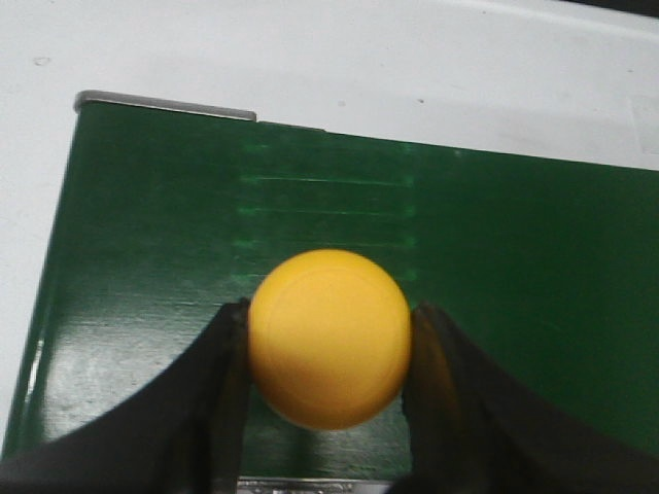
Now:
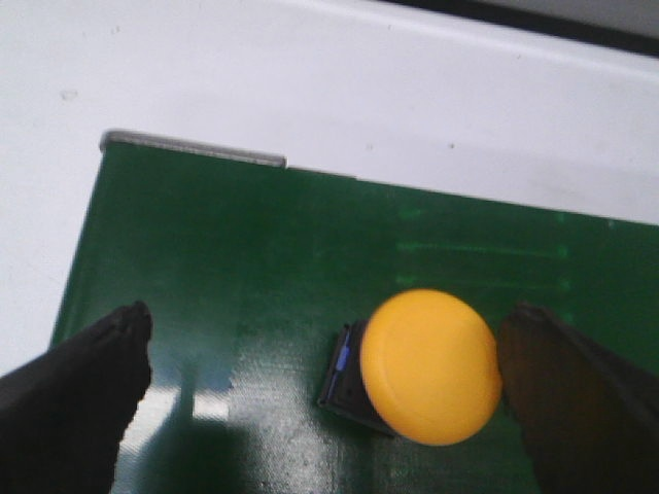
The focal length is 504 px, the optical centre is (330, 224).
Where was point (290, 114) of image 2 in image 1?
[262, 74]
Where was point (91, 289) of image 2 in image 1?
[74, 242]
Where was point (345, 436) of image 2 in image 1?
hidden
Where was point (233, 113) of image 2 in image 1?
[205, 74]
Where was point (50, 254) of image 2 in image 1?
[34, 216]
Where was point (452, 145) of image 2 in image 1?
[421, 100]
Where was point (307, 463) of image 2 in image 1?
hidden
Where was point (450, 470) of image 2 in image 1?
hidden
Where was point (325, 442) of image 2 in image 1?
hidden
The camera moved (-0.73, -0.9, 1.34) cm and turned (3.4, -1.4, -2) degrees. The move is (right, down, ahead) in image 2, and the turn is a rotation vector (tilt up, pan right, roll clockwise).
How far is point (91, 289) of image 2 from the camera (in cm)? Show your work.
In image 1: (74, 242)
Lens distortion: small
With the camera's turn undone = (74, 242) rotated by (-3.4, 1.4, 2) degrees = (87, 263)
Disparity in y = 263 - 289 = -26 px
Pixels from centre = 263 - 224 = 39 px
Depth = (focal length * move down - pixels from centre * move ahead) / disparity = (504 * (-0.9) - 39 * 1.34) / (-26) = (-453.6 - 52.26) / (-26) = -505.86 / (-26) = 19.5 cm
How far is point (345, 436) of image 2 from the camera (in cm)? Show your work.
In image 1: hidden, so can't triangulate
Depth by eye: about 19.1 cm
